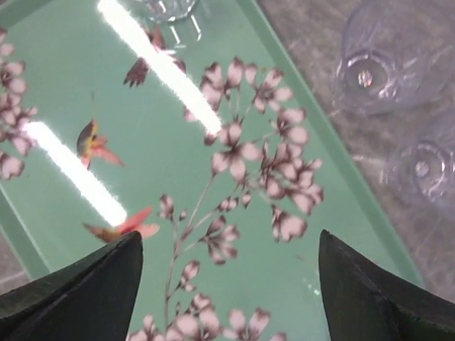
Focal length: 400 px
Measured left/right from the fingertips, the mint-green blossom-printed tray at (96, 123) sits 13.4cm left.
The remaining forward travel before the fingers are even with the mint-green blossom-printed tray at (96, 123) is 20.7cm.
